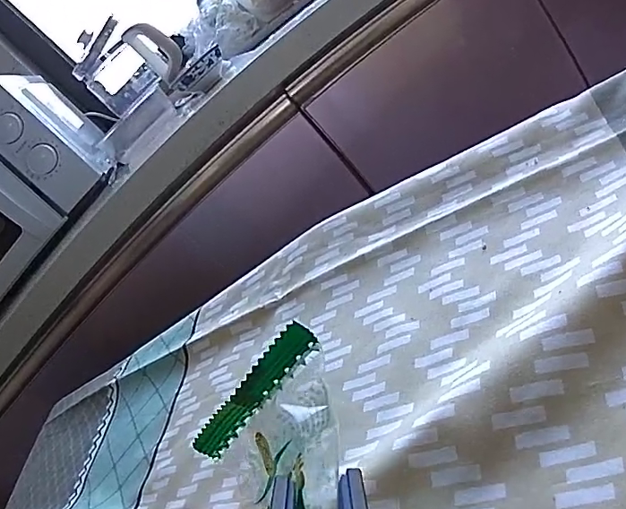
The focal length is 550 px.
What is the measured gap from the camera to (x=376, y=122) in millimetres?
636

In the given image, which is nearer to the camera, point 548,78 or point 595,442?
point 595,442

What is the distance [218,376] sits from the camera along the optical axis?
300 millimetres

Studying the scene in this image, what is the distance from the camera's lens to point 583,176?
21.1 centimetres

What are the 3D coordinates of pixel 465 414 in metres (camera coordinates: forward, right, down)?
(0.156, 0.046, 0.047)

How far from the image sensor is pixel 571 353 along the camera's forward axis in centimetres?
14.8

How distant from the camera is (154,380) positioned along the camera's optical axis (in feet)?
1.166

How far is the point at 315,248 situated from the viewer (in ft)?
1.014

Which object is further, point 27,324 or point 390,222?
point 27,324

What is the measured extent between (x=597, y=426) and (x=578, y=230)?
0.282ft

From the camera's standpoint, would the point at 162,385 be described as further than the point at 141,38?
No

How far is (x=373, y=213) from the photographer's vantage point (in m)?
0.292

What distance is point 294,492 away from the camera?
111 millimetres

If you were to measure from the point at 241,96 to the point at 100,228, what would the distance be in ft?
0.710

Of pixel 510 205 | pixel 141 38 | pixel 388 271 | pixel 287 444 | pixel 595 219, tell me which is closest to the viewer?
pixel 287 444

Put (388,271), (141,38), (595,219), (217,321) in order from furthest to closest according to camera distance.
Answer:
(141,38) > (217,321) > (388,271) > (595,219)

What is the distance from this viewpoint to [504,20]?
62.6 cm

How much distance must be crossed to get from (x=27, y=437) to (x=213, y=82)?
1.812ft

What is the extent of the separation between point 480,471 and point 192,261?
1.746 feet

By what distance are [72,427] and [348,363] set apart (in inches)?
11.59

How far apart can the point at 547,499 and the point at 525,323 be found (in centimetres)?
6.1

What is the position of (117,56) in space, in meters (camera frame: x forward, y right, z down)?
(1.010, -0.384, -0.412)

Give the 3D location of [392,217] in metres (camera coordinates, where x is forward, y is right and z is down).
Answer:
(0.282, 0.041, -0.020)
